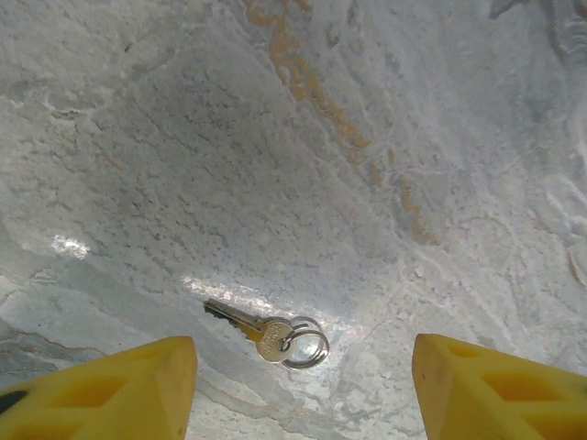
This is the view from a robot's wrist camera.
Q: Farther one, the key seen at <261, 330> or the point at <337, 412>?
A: point at <337, 412>
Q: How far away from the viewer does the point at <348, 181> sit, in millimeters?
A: 135
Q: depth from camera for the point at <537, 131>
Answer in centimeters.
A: 15.0
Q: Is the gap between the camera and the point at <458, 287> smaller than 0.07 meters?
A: No
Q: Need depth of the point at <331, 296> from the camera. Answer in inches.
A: 5.8
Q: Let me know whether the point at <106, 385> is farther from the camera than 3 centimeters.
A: Yes
